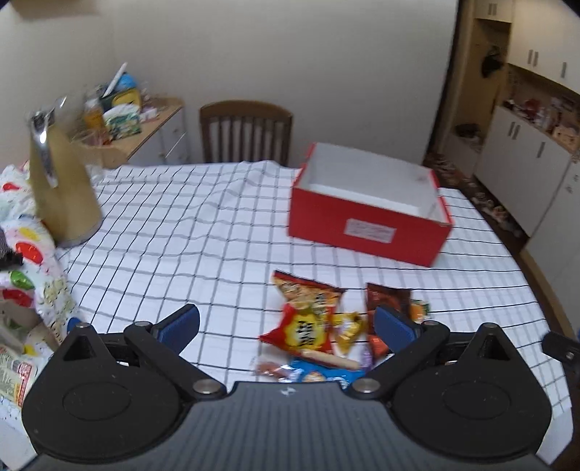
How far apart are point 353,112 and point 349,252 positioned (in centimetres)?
98.6

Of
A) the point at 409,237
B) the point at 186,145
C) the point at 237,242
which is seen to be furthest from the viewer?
the point at 186,145

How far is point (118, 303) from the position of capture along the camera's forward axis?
35.8 centimetres

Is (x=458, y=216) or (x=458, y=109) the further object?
(x=458, y=109)

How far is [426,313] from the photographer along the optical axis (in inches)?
13.57

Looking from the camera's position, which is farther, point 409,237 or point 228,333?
point 409,237

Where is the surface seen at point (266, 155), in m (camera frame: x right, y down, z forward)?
(-0.096, -0.414, 1.267)

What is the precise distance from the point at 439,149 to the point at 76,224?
3.430 m

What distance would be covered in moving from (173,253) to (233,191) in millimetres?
208

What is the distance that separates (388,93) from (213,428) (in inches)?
55.32

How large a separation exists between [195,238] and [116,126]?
64.2cm

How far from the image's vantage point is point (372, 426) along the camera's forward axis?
0.045 m

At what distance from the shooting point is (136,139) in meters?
0.772

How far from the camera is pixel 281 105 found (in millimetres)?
1162

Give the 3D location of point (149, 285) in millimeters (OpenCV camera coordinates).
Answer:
(-220, 71, 391)

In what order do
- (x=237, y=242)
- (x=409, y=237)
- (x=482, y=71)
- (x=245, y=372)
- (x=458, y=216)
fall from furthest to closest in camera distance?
(x=482, y=71) > (x=458, y=216) > (x=237, y=242) > (x=409, y=237) > (x=245, y=372)

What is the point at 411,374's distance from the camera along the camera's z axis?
0.215 ft

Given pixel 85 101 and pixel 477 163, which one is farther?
pixel 477 163

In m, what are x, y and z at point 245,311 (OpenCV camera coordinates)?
(-0.059, 0.100, 0.375)

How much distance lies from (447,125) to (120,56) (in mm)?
3171

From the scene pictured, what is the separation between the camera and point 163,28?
2.734 ft

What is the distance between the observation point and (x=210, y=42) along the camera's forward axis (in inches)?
36.35

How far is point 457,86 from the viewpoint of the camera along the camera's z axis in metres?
2.200
